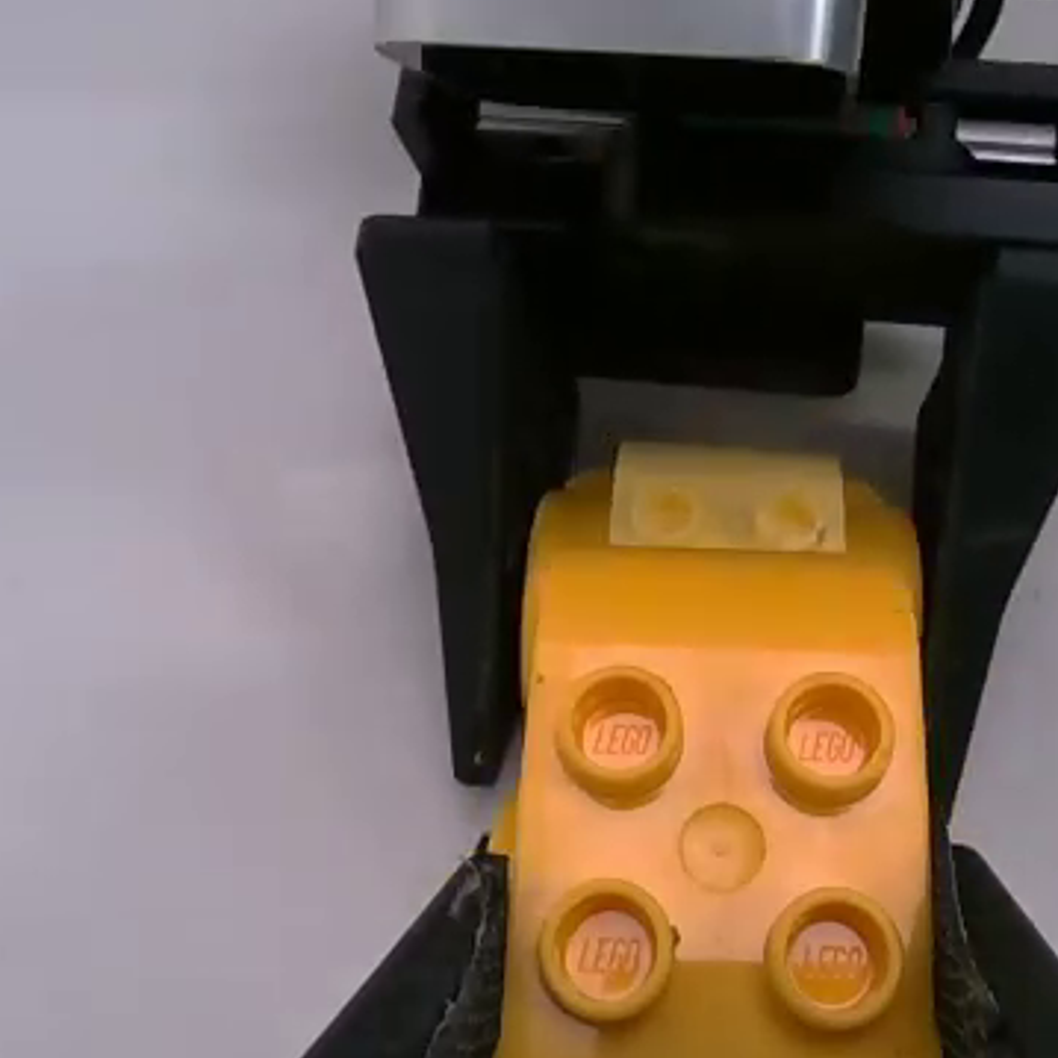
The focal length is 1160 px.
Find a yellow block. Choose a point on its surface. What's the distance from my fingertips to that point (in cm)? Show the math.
Where the fingertips would meet: at (688, 924), depth ~ 9.5 cm
Yellow block: at (720, 1038), depth ~ 8.4 cm
Ahead = object depth - fingertip depth = 8.4 - 9.5 = -1.1 cm
Right of the fingertips ~ 0.2 cm
Down from the fingertips ~ 0.5 cm
Straight-line distance = sqrt(ahead**2 + right**2 + down**2) = sqrt((-1.1)**2 + 0.2**2 + 0.5**2) = 1.2 cm
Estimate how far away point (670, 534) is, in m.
0.119
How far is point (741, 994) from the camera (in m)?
0.085
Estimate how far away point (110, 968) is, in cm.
15.7
